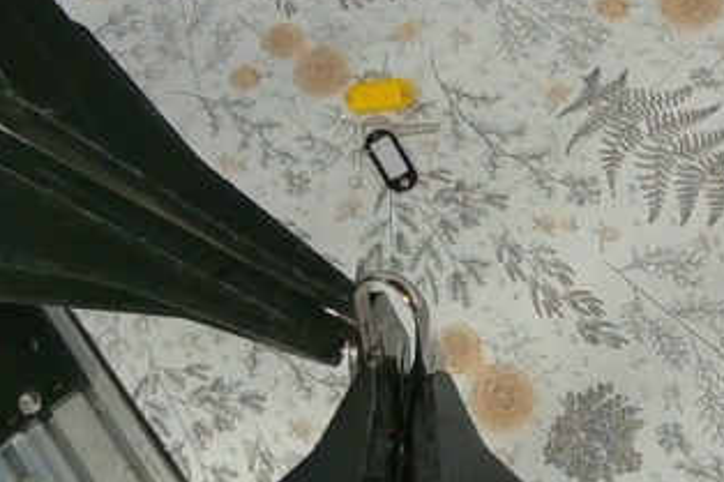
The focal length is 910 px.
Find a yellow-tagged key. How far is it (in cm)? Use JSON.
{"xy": [381, 95], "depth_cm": 62.1}
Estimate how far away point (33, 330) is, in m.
0.578
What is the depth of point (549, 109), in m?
0.614
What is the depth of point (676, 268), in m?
0.569
